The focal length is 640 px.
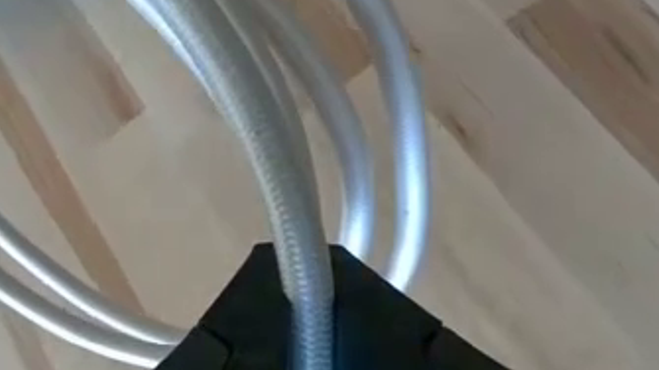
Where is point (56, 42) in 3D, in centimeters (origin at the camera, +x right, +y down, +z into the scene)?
(-12.9, -6.7, 28.6)

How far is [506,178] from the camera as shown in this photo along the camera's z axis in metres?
0.24

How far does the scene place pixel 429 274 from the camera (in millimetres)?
239

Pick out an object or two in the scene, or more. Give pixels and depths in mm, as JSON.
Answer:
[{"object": "coil", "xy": [299, 298], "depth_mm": 84}]

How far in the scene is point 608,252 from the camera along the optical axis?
0.762 feet

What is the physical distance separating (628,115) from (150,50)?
194 millimetres

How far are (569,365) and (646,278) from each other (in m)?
0.04

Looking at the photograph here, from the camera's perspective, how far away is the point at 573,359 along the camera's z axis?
22.6 cm

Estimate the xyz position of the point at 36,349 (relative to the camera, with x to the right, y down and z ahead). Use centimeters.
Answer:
(-12.2, 6.8, 25.3)

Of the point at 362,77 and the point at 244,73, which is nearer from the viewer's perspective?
the point at 244,73

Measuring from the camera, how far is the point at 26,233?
0.27m

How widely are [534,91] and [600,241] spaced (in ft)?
0.19

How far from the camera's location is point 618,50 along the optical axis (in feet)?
0.81

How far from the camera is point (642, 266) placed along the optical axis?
0.23 m

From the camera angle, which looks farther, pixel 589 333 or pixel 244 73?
pixel 589 333

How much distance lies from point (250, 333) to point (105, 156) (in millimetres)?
218

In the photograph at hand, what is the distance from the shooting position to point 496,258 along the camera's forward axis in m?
0.24

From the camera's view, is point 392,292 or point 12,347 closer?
point 392,292
